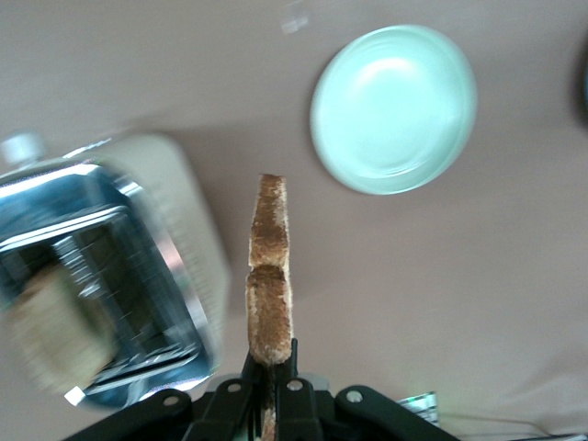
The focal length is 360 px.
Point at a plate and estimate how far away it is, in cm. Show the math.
Position in the image: (392, 109)
Edges: (374, 31), (413, 188)
Apparent span = √((413 − 374)² + (188 − 31)²) = 162 px
True span ≈ 20.0 cm
Depth = focal length × true span ÷ apparent span = 360 × 20.0 ÷ 162 = 44.4 cm
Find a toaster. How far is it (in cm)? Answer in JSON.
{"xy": [113, 211], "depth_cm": 28.0}
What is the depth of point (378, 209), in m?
0.505
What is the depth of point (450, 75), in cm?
43.5
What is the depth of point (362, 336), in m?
0.584
